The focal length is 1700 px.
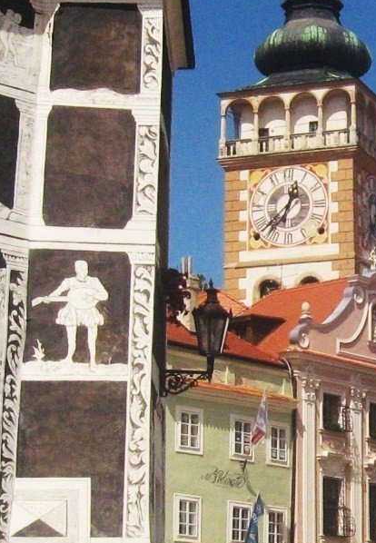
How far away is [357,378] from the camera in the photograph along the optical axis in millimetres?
67437

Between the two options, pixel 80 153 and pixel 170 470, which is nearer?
pixel 80 153

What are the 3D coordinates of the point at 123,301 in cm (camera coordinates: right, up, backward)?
(-71, -34, -1887)

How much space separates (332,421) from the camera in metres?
65.8

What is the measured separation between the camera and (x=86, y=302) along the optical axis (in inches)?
740

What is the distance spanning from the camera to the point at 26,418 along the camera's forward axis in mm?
18397

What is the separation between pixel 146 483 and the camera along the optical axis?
18371 mm

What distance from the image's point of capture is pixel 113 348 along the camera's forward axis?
18.7m

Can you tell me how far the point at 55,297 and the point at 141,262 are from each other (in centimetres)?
104

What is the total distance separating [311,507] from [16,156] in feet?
151

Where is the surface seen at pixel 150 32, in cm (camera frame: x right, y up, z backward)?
(-44, 275, -1964)

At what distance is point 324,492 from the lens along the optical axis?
64483 millimetres

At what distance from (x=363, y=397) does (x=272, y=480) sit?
7.01m

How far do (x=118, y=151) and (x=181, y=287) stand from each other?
7.75ft

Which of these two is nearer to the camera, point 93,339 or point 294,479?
point 93,339

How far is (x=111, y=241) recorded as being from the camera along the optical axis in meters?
19.0

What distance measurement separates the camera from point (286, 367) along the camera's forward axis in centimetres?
6455

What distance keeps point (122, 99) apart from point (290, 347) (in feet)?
152

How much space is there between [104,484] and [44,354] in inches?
62.4

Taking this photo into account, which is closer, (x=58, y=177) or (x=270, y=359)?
(x=58, y=177)

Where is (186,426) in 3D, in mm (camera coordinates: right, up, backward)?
(-45, -5447, -59551)
